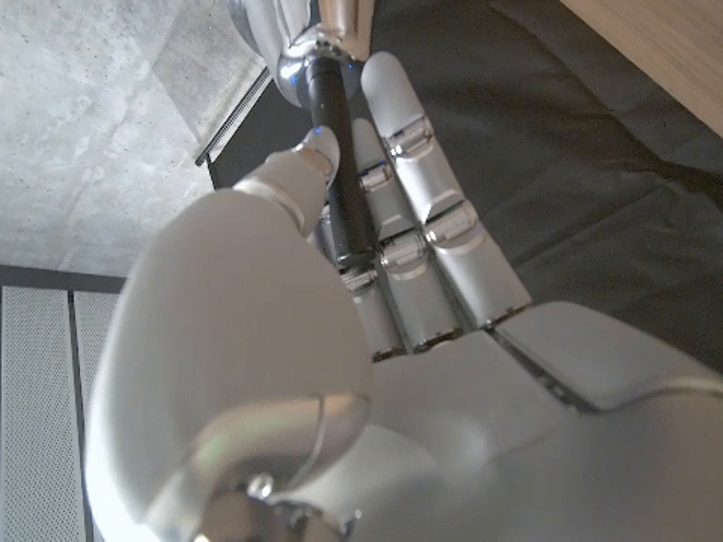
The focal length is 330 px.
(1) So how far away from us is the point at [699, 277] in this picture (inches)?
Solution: The point at [699, 277] sits about 16.9 in away.
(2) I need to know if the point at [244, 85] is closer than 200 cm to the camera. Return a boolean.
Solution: True
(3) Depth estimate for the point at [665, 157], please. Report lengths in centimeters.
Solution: It's 46.5 cm away.
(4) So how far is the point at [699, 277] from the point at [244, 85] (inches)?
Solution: It's about 41.5 in.
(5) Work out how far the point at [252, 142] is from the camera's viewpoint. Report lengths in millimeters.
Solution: The camera is 937 mm from the point at [252, 142].
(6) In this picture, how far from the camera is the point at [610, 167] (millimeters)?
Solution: That's 491 mm.
